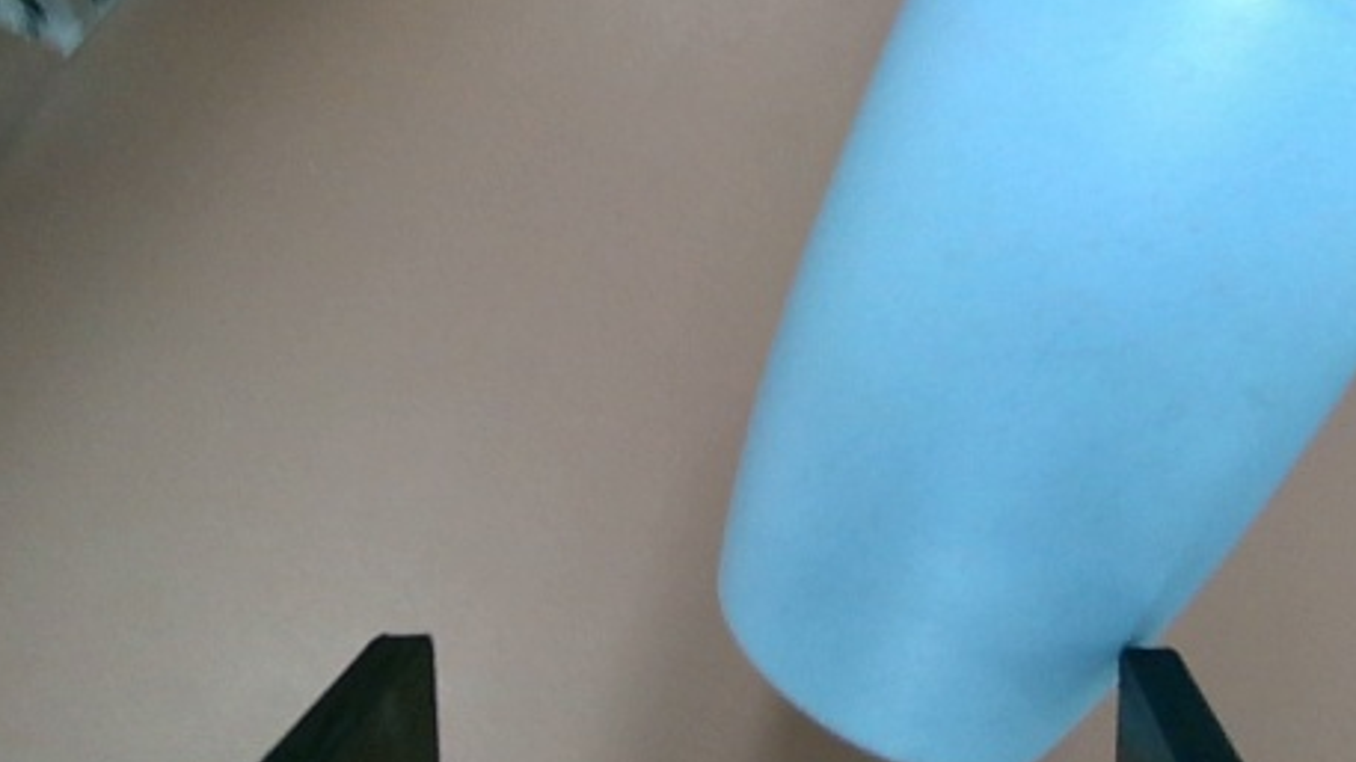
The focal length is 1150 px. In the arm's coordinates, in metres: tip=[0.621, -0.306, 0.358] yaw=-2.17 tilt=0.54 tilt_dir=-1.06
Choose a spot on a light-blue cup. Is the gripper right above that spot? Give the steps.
Light-blue cup: at (1155, 170)
Where the gripper would land: (780, 660)
Offset right in the image ≈ 0.028 m
Offset up in the image ≈ 0.048 m
Image right, in the arm's axes = (cos(yaw), sin(yaw)) = (cos(-2.17), sin(-2.17)) = (-0.564, -0.826)
Image up, in the arm's axes = (-sin(yaw), cos(yaw)) = (0.826, -0.564)
Move = offset right × image right + offset up × image up = 0.028 × (-0.564, -0.826) + 0.048 × (0.826, -0.564) = (0.024, -0.050) m
Goal = tip + move = (0.621, -0.306) + (0.024, -0.050) = (0.645, -0.356) m
Length of the move = √(0.024² + (-0.050)²) = 0.055 m
Lined up (within 0.02 m)? 0.055 ≥ 0.02, so no
